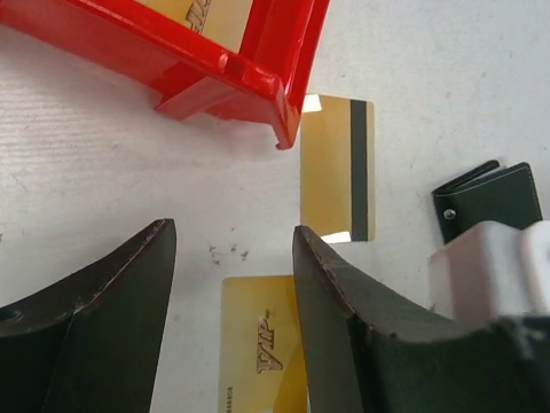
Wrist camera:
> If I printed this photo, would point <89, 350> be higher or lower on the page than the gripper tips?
In the photo, point <89, 350> appears lower than the gripper tips.
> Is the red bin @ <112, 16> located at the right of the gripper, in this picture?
no
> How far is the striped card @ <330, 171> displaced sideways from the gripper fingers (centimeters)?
Something like 5.2 centimeters right.
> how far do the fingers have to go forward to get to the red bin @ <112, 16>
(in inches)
It's 1.5 inches.
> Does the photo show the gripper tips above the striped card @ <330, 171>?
No.
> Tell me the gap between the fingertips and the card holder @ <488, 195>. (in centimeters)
22.0 centimeters from the fingertips.
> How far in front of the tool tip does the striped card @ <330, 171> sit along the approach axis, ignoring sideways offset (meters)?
0.090 meters more.
